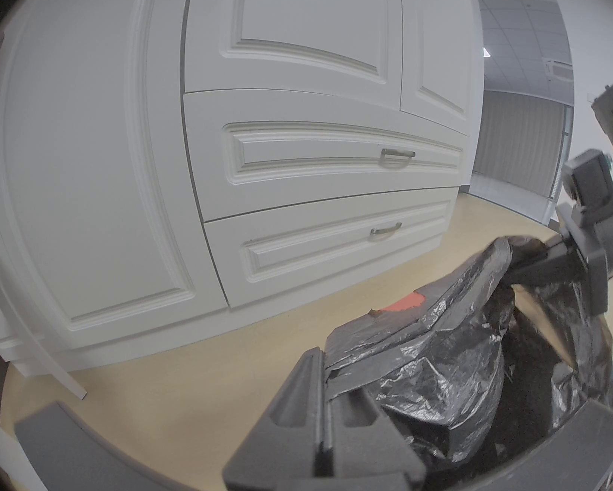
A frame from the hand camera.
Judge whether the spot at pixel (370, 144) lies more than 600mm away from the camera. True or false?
false
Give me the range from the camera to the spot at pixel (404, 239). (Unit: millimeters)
It's about 538mm away.
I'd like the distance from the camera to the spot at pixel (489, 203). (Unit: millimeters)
Depth: 1440mm.
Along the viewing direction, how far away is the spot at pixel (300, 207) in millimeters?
About 343mm.
